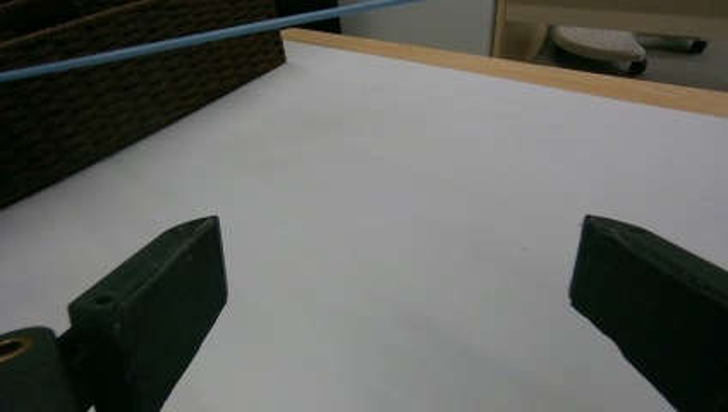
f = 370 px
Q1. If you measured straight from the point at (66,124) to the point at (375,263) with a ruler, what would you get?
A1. around 336 mm

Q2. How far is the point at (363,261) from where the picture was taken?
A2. around 249 mm

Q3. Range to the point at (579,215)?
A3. around 254 mm

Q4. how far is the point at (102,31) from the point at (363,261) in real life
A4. around 338 mm

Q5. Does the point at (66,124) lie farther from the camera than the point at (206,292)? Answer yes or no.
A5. yes

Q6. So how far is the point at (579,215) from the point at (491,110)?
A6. around 152 mm

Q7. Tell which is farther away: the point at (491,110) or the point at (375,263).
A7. the point at (491,110)

